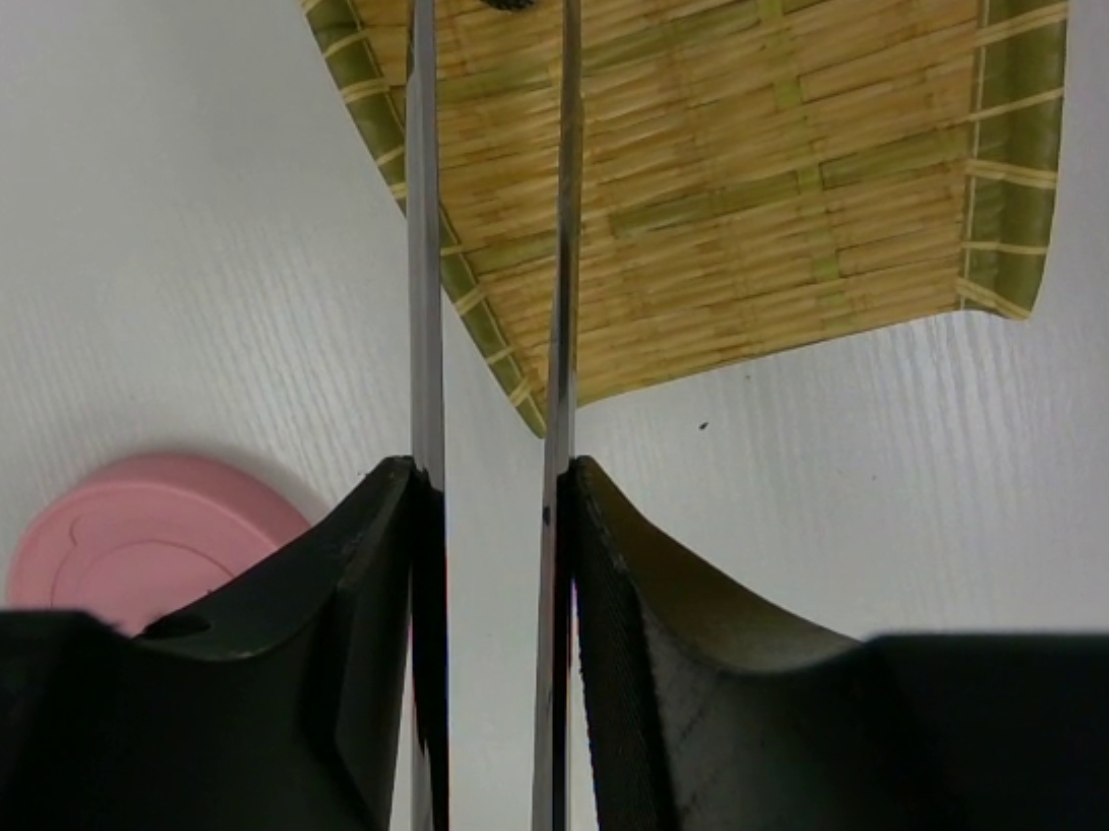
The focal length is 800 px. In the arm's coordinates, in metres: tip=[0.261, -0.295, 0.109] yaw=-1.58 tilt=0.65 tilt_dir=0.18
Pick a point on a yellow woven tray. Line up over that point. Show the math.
Yellow woven tray: pixel (823, 78)
Going straight down, the gripper lands at: (524, 390)
Offset right in the image ≈ 0.071 m
Offset up in the image ≈ 0.078 m
Image right, in the arm's axes = (cos(yaw), sin(yaw)) = (cos(-1.58), sin(-1.58)) = (-0.009, -1.000)
Image up, in the arm's axes = (-sin(yaw), cos(yaw)) = (1.000, -0.009)
Move = offset right × image right + offset up × image up = 0.071 × (-0.009, -1.000) + 0.078 × (1.000, -0.009) = (0.077, -0.072) m
New position = tip + move = (0.261, -0.295) + (0.077, -0.072) = (0.338, -0.367) m
Distance to move = √(0.077² + (-0.072)²) = 0.105 m
Lined up already (within 0.02 m)? 0.105 ≥ 0.02, so no
